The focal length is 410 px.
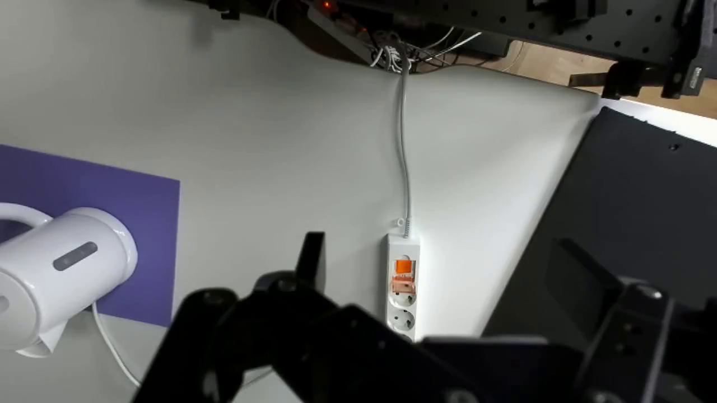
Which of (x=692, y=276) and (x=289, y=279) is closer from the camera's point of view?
(x=289, y=279)

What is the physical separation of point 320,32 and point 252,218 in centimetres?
28.3

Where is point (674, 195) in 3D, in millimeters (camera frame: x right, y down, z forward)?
(434, -12, 567)

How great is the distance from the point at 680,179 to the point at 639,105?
119 mm

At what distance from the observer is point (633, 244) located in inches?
23.40

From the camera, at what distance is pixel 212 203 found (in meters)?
0.619

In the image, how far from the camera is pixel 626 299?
11.2 centimetres

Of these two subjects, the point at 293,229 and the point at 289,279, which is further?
the point at 293,229

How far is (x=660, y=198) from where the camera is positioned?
0.571 m

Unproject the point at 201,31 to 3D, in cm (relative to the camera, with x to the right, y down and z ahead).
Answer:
(-20.9, -22.8, 54.3)

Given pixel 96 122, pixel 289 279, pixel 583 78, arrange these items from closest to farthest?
1. pixel 289 279
2. pixel 583 78
3. pixel 96 122

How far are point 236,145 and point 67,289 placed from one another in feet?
0.912

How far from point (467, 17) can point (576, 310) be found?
39.8 cm

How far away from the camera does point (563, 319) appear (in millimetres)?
647

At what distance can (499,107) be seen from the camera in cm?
55.7

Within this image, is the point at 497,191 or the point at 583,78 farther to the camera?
the point at 497,191

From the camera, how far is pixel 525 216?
0.605 m

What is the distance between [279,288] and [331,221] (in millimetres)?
506

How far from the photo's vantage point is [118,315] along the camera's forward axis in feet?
2.259

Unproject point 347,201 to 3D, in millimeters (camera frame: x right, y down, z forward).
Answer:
(-19, -3, 608)

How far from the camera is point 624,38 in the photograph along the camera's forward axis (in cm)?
45.3

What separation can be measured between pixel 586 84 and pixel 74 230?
2.338 feet

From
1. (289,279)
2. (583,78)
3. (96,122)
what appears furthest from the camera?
(96,122)
